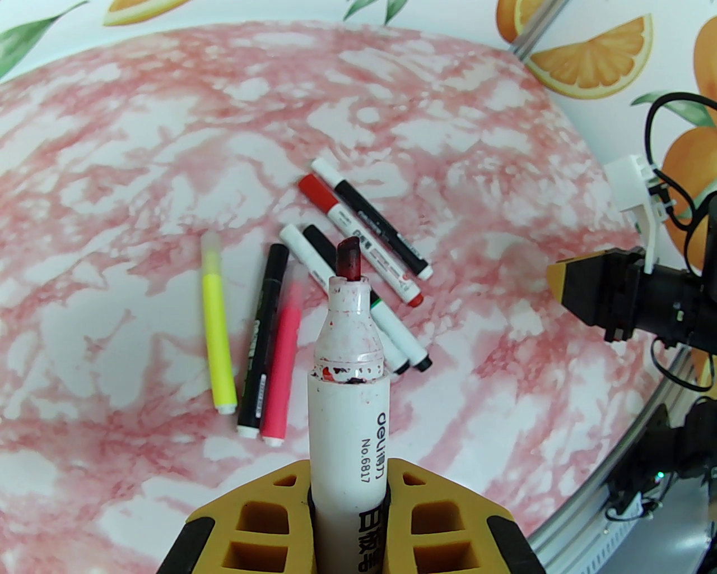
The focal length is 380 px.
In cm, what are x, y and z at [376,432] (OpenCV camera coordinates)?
(0.5, 2.6, 6.5)

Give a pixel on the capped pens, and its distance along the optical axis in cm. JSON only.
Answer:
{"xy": [375, 229], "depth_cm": 32.4}

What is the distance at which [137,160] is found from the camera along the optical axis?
0.949ft

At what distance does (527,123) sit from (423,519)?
0.608 meters

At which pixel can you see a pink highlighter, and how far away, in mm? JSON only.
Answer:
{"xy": [281, 370], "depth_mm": 251}

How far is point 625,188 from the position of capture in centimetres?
22.1

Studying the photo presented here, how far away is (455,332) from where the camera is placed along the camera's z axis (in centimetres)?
32.0

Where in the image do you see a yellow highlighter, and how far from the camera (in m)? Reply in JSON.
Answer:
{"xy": [218, 337], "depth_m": 0.248}

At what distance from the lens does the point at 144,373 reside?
0.758 feet

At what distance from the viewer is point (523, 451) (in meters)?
0.297

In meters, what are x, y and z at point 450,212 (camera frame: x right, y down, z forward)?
(0.105, -0.077, 0.372)

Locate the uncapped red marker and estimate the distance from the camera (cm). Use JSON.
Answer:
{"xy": [347, 393], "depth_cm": 6.3}

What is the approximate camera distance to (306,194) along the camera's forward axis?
0.320 metres

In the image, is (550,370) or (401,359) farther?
(550,370)

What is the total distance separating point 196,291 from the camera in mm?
266

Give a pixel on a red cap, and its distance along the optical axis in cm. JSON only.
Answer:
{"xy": [315, 190], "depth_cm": 31.6}

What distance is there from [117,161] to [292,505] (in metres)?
0.334

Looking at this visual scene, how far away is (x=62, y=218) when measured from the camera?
24.7 cm

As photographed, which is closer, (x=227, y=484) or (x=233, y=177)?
(x=227, y=484)

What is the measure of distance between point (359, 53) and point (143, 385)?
47.4 cm

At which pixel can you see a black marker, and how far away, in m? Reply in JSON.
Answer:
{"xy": [262, 342], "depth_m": 0.253}

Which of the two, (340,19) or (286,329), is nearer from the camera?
(286,329)

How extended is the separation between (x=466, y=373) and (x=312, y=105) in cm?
31.2
